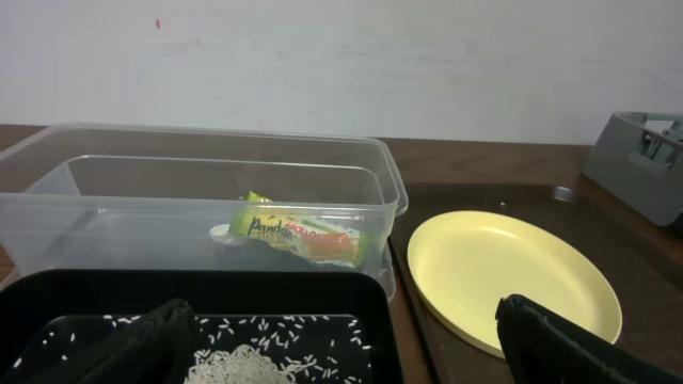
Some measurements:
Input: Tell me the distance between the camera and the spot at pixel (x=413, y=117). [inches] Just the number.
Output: 23.8
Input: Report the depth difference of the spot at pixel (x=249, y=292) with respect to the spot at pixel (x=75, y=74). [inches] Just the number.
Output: -9.7
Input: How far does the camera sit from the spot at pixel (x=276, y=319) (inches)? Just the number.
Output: 10.9
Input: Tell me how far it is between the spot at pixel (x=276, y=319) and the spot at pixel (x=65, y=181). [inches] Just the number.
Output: 9.5
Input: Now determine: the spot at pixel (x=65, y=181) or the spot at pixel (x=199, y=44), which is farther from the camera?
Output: spot at pixel (x=199, y=44)
